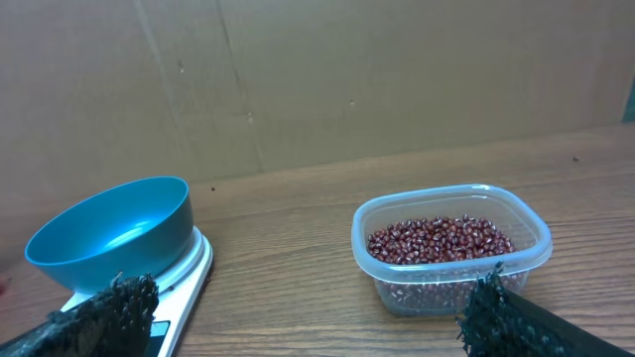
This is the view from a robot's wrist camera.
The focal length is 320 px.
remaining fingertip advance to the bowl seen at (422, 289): 12 cm.
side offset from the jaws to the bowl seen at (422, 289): Right 8 cm.
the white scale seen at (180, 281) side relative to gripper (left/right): Left.
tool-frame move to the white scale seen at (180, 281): Left 15 cm / down 18 cm / forward 20 cm.
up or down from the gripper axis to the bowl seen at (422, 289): Down.
